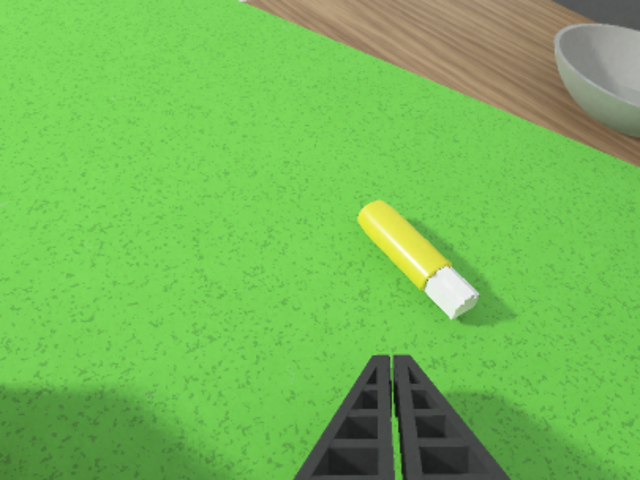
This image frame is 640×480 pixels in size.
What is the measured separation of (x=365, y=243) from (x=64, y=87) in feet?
0.52

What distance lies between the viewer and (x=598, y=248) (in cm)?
24.3

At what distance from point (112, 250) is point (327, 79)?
0.15m

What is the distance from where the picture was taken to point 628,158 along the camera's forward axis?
299 mm

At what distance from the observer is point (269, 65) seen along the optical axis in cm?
31.6

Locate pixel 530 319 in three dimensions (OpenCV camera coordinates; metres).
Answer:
(0.076, 0.029, 0.211)

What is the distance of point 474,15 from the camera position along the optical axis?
0.41 meters

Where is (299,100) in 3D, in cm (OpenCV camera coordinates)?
(-1.0, -7.0, 29.5)

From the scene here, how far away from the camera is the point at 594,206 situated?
263 mm

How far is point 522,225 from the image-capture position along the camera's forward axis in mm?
248

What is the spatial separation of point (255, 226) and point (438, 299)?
0.244ft

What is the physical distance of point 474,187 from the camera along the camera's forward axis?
26.3 cm

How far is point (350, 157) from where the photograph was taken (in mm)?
267
